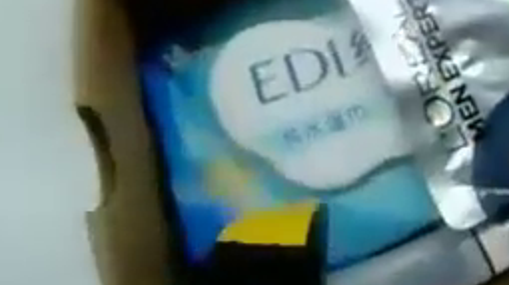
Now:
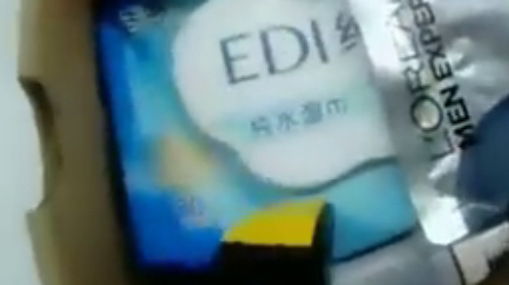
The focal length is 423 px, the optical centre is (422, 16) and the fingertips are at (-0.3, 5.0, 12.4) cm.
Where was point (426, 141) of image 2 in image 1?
[441, 137]
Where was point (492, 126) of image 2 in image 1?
[501, 118]
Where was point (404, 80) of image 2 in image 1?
[414, 85]
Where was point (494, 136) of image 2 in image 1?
[504, 127]
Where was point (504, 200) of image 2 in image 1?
out of view
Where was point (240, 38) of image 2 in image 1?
[267, 63]
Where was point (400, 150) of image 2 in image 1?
[415, 148]
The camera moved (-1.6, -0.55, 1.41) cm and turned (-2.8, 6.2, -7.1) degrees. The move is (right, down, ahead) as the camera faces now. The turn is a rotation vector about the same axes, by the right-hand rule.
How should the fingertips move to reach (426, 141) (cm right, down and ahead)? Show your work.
Match in image 1: (441, 137)
Lens distortion: small
With the camera's turn undone = (441, 137) rotated by (2.8, -6.2, 7.1) degrees = (382, 114)
Disparity in x = 382 - 426 = -44 px
Pixels from centre = 382 - 422 = -40 px
Depth = (focal length × move right - pixels from centre × move ahead) / disparity = (423 × (-1.6) - (-40) × 1.41) / (-44) = (-676.8 - (-56.4)) / (-44) = -620.4 / (-44) = 14.1 cm
Right of the camera = (x - centre x) × depth / focal length = (426 - 422) × 14.1 / 423 = 0.1 cm
Down from the camera = (y - centre y) × depth / focal length = (141 - 16) × 14.1 / 423 = 4.2 cm
Offset = (right, down, depth) - fingertips = (0.1, 4.2, 14.1) - (-0.3, 5.0, 12.4) = (0.4, -0.8, 1.7) cm
Would closing now pinch that exact spot? no
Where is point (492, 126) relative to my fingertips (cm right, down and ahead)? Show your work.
Match in image 1: (501, 118)
Lens distortion: small
With the camera's turn undone = (501, 118) rotated by (2.8, -6.2, 7.1) degrees = (442, 101)
Disparity in x = 442 - 492 = -50 px
Pixels from centre = 442 - 422 = 20 px
Depth = (focal length × move right - pixels from centre × move ahead) / disparity = (423 × (-1.6) - 20 × 1.41) / (-50) = (-676.8 - 28.2) / (-50) = -705 / (-50) = 14.1 cm
Right of the camera = (x - centre x) × depth / focal length = (492 - 422) × 14.1 / 423 = 2.3 cm
Down from the camera = (y - centre y) × depth / focal length = (126 - 16) × 14.1 / 423 = 3.7 cm
Offset = (right, down, depth) - fingertips = (2.3, 3.7, 14.1) - (-0.3, 5.0, 12.4) = (2.6, -1.3, 1.7) cm
Would closing now pinch that exact spot? no
